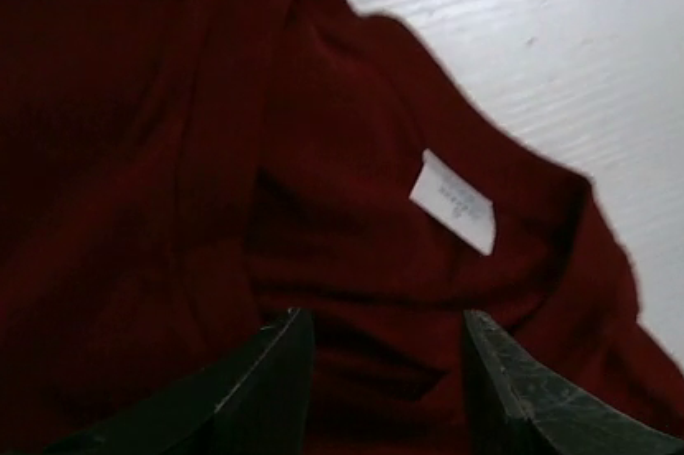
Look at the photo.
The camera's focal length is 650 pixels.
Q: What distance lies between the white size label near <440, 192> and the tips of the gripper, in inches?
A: about 2.5 inches
